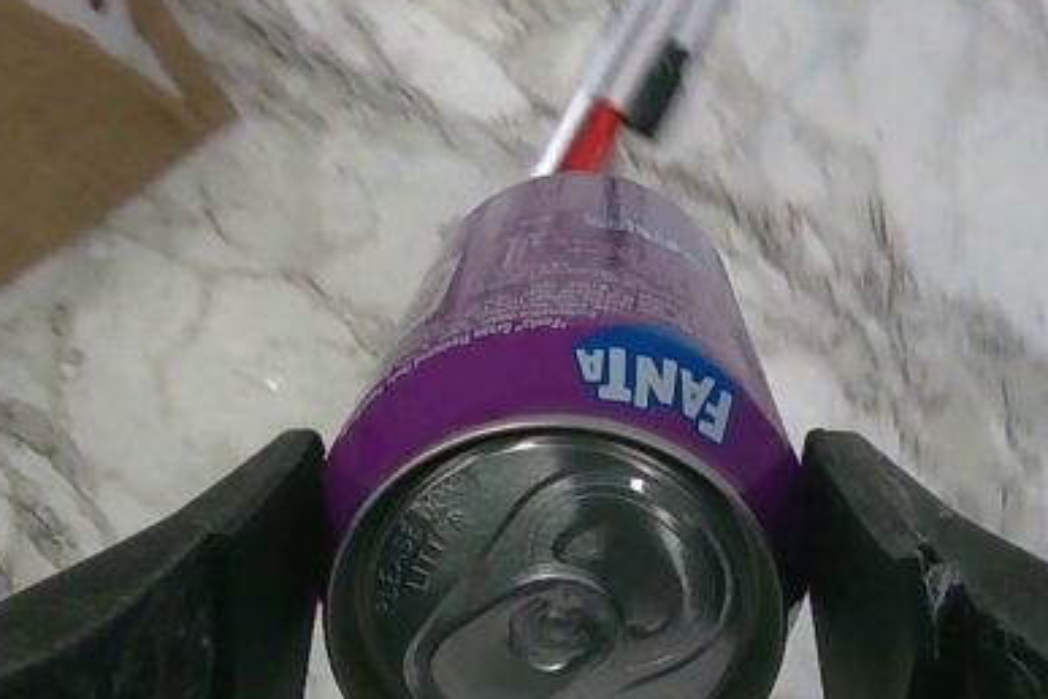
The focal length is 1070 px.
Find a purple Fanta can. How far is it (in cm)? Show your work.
Location: (564, 470)
Opposite edges: (329, 493), (800, 493)
Span in the image = 800 − 329 = 471 px
Physical span ≈ 5.7 cm
Depth = focal length × physical span ÷ span in the image = 1070 × 5.7 ÷ 471 = 12.9 cm
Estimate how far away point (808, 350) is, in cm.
37.9
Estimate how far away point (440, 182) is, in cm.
38.6
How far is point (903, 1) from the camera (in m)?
0.378
